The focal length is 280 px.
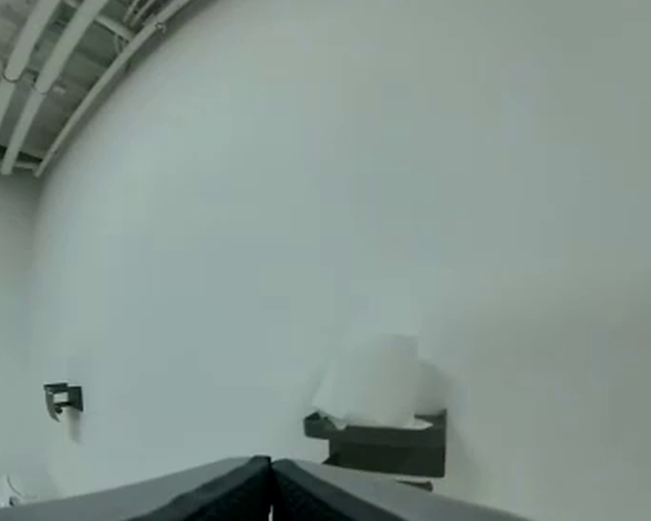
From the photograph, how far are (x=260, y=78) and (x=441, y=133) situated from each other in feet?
1.480

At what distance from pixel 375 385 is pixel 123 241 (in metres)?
0.825

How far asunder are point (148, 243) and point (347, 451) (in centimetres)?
68.8

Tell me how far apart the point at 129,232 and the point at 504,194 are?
2.945ft

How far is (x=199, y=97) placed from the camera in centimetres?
74.0

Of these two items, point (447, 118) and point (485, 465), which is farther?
point (447, 118)

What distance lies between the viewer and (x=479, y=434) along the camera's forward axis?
315mm

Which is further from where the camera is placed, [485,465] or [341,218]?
[341,218]

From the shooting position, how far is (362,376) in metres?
0.334

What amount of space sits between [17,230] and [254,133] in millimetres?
2121

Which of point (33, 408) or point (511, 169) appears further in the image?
point (33, 408)

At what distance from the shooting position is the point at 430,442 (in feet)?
0.840

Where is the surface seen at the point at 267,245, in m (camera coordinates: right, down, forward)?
(-0.102, -0.029, 0.512)

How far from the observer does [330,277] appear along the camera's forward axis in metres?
0.451

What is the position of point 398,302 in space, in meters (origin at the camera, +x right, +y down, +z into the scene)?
(0.103, 0.056, 0.403)

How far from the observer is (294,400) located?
41.7cm

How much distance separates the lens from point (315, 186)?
504 millimetres

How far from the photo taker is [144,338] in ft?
1.979

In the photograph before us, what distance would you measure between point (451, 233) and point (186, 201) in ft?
1.868

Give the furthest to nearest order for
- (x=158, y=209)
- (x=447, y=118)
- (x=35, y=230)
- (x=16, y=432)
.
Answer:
(x=35, y=230) > (x=16, y=432) > (x=158, y=209) > (x=447, y=118)

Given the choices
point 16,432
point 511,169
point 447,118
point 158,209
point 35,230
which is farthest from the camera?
point 35,230

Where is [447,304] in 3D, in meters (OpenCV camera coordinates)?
(0.163, 0.053, 0.377)

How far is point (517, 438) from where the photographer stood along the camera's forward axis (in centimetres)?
29.7
